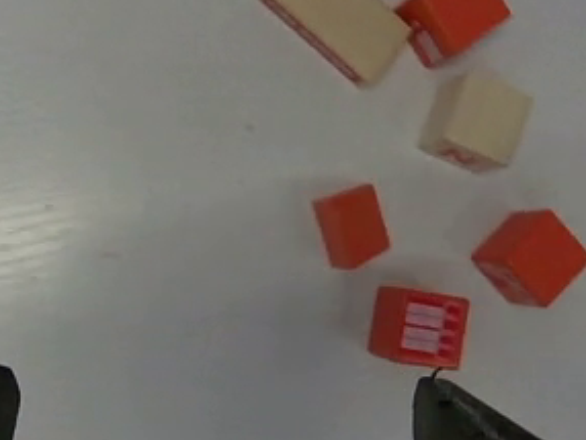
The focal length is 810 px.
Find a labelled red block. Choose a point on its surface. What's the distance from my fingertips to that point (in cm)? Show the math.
Where the fingertips would meet: pixel (208, 390), depth ~ 14.9 cm
Labelled red block: pixel (416, 328), depth ~ 31.8 cm
Ahead = object depth - fingertip depth = 31.8 - 14.9 = 16.9 cm
Right of the fingertips ~ 7.5 cm
Down from the fingertips ~ -0.6 cm
Distance = sqrt(ahead**2 + right**2 + down**2) = sqrt(16.9**2 + 7.5**2 + (-0.6)**2) = 18.5 cm
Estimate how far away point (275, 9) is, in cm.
32.4
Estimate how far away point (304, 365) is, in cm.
34.0
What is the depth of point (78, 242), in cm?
32.0
